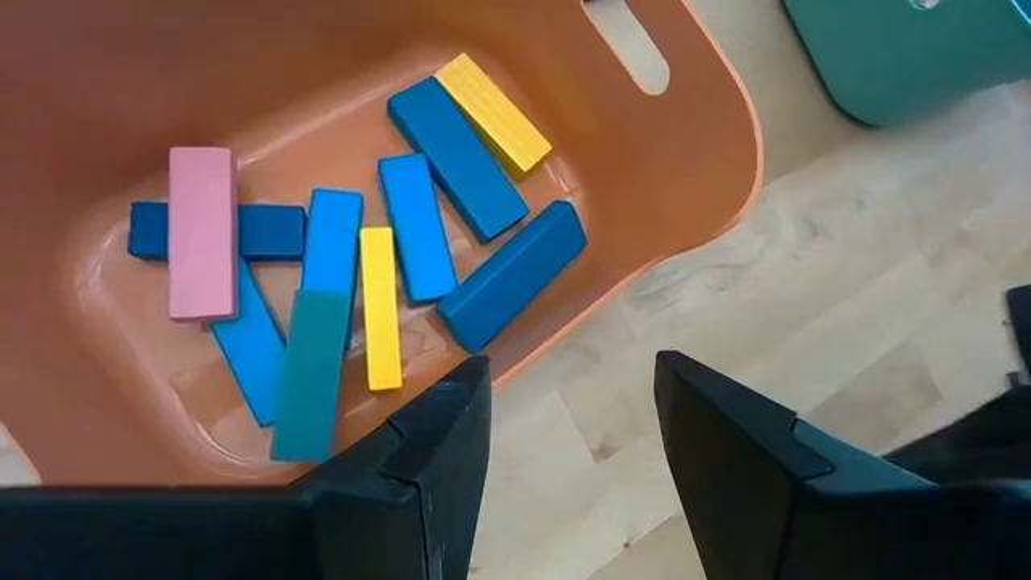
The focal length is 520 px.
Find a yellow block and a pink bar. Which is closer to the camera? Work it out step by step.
Yellow block: pixel (509, 134), depth: about 28.5 cm
Pink bar: pixel (202, 166), depth: about 22.3 cm
Comparison: 22.3 < 28.5
Closer: pink bar
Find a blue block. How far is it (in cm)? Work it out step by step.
Pixel: (438, 131)
Edges: (407, 88), (508, 228)
Apparent size = sqrt((508 - 407)^2 + (228 - 88)^2) = 173 px
Real size: about 9.0 cm
Depth = focal length * real size / apparent size = 520 * 9.0 / 173 = 27.1 cm
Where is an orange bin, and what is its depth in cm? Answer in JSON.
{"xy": [263, 78], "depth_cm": 23.4}
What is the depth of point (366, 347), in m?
0.255
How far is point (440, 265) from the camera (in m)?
0.259
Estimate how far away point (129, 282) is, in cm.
23.3
